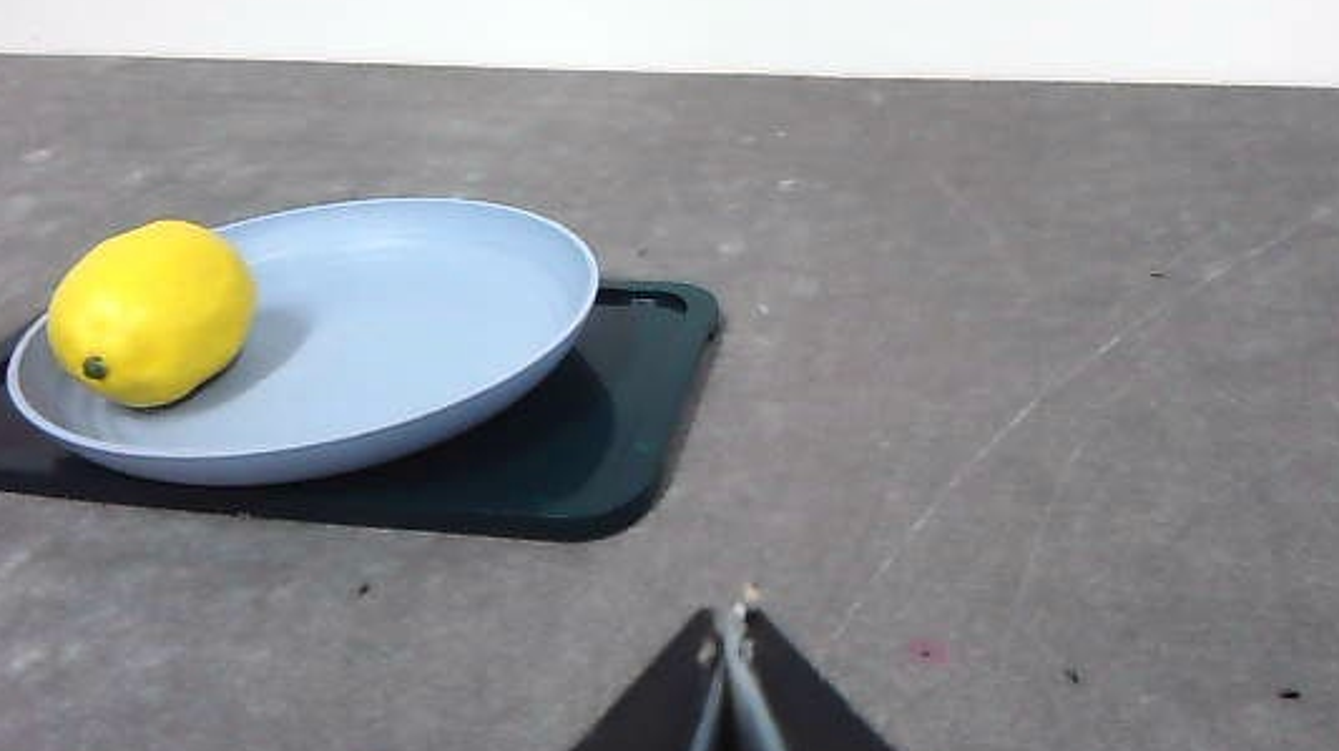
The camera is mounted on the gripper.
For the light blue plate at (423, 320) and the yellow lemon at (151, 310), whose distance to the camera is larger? It's the light blue plate.
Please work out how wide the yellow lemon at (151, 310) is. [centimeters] Around 6.8 centimeters across.
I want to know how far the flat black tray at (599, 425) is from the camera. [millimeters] Around 382 millimeters.
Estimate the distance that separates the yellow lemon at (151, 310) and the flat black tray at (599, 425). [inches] I'd say 5.8 inches.
